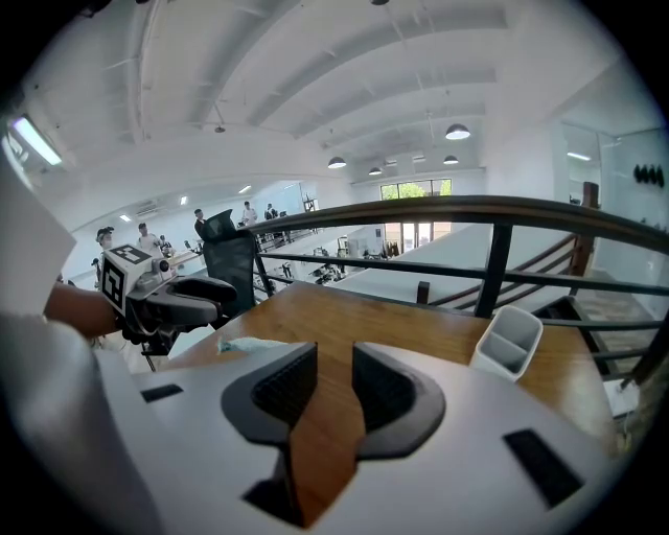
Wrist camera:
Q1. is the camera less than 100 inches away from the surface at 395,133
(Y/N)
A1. N

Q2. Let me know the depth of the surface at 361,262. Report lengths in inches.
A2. Looks like 25.8 inches.

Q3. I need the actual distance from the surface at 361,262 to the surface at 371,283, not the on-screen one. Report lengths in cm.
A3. 191.2 centimetres or so.

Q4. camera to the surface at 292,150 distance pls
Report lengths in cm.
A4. Around 445.3 centimetres.

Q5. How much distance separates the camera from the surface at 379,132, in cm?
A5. About 408.7 centimetres.

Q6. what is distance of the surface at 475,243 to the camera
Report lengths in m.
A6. The depth is 1.410 metres.

